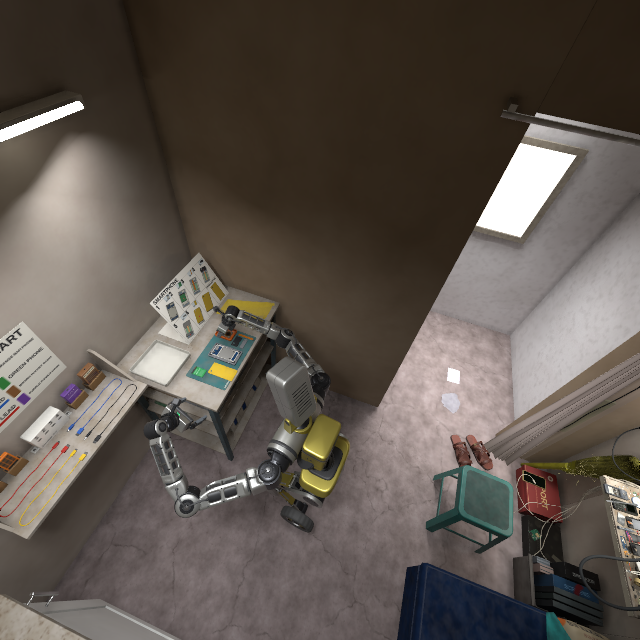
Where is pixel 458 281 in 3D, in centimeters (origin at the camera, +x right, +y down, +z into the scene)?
(122.7, -34.1, 290.1)

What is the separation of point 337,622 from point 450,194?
7.145 feet

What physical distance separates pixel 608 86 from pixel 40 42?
157.9 centimetres

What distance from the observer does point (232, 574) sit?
1828 millimetres

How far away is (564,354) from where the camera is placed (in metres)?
2.229

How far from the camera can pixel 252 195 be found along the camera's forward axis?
4.946 ft

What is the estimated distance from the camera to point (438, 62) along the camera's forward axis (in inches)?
37.73

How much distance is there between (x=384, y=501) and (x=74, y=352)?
1943 millimetres

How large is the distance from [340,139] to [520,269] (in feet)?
6.921

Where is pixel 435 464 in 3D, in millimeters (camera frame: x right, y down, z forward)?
(816, 1021, 2313)

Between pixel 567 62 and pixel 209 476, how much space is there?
2528mm

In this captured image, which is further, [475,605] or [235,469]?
[235,469]

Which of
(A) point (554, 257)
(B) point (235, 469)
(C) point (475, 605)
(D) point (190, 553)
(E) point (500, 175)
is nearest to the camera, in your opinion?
(E) point (500, 175)

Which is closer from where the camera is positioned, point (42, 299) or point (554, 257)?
point (42, 299)

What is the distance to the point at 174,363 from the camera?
1.671 m

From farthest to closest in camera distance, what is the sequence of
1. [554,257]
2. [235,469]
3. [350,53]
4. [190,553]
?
1. [554,257]
2. [235,469]
3. [190,553]
4. [350,53]

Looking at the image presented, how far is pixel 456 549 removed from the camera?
200.2 cm

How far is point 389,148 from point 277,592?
2253mm

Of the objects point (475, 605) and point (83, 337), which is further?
point (475, 605)

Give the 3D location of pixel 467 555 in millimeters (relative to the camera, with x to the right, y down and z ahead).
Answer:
(895, 1430, 1987)

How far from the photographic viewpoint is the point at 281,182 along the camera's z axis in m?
1.410

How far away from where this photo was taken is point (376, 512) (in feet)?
6.851

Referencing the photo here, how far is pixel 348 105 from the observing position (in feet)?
3.658
